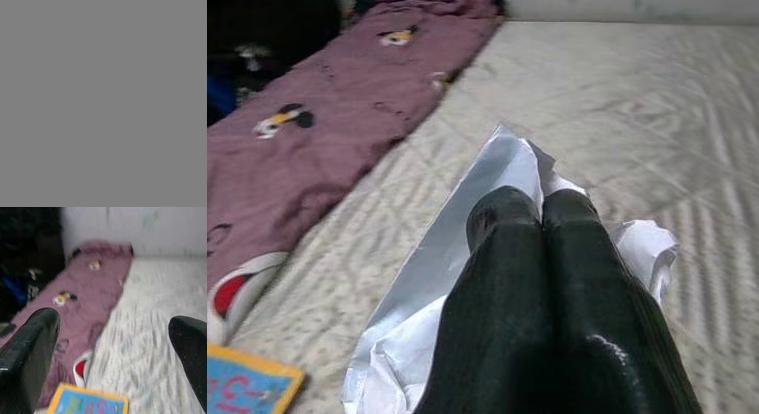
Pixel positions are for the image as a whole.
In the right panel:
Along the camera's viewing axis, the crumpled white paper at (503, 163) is 0.117 metres out.
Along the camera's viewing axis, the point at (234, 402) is 0.451 metres out.
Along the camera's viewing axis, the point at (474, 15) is 1.225 metres out.
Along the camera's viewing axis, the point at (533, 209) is 0.092 metres out.
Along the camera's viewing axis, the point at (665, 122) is 0.784 metres out.
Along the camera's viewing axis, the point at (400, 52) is 1.098 metres out.
